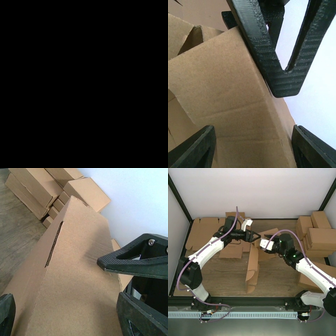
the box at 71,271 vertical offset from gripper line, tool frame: Up: 0.4 inches
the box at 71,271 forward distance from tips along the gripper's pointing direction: 0.8 inches
